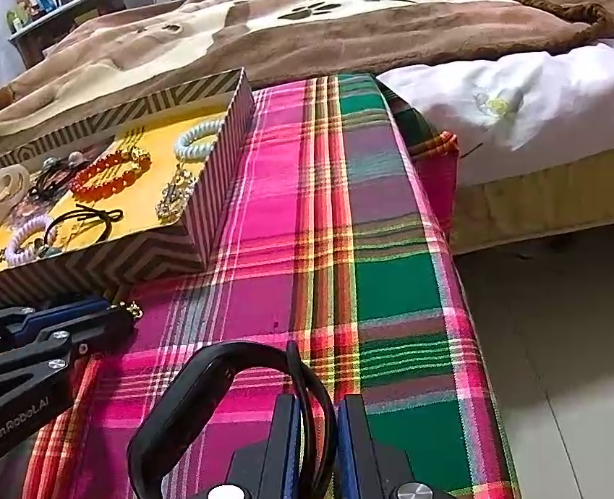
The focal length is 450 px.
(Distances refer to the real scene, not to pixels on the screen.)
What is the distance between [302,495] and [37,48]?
2792 mm

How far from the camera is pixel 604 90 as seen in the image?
17.68 inches

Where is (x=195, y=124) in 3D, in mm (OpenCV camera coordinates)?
(-102, -117, 390)

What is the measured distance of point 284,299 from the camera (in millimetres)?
211

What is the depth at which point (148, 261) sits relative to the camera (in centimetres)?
23.2

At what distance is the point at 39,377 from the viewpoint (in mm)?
133

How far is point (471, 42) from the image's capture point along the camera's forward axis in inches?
22.57

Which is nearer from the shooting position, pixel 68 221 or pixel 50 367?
pixel 50 367

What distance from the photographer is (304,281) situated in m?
0.216

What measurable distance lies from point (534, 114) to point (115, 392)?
1.665 ft

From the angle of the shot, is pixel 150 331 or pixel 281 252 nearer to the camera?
pixel 150 331

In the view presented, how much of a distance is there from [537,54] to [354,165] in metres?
0.421

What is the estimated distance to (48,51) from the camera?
2.034 meters

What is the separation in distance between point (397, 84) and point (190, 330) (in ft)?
1.272

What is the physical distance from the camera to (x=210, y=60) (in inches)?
27.76

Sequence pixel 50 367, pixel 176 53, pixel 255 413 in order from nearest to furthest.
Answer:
pixel 50 367 → pixel 255 413 → pixel 176 53

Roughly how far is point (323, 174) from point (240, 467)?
21.8cm

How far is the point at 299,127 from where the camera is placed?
1.117 feet

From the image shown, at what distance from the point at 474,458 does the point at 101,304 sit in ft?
0.609

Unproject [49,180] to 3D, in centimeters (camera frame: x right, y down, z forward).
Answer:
(-26.4, -7.7, 40.1)

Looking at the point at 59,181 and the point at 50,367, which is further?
the point at 59,181

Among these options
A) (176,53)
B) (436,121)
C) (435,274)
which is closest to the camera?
(435,274)

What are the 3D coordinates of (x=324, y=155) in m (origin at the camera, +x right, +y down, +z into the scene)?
(0.012, -0.064, 0.299)
